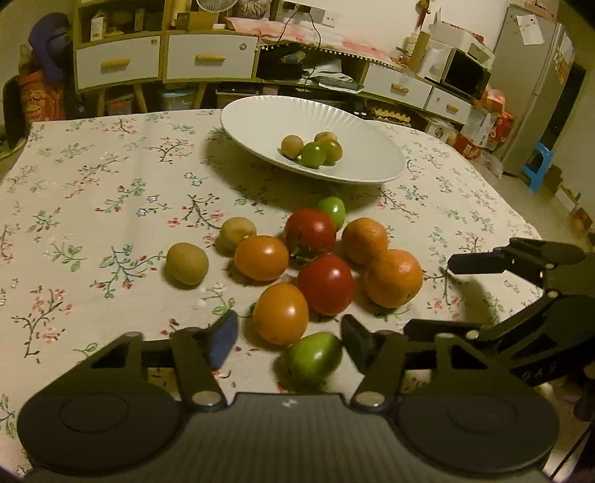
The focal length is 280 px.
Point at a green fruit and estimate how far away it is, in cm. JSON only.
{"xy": [186, 262], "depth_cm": 16.1}
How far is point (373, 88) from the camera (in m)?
1.176
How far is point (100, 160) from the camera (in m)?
0.237
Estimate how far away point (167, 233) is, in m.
0.196
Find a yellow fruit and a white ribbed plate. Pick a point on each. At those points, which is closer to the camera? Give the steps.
Yellow fruit: pixel (364, 239), depth ≈ 19.8 cm
White ribbed plate: pixel (259, 121), depth ≈ 30.3 cm
Depths: 19.8 < 30.3
Answer: yellow fruit
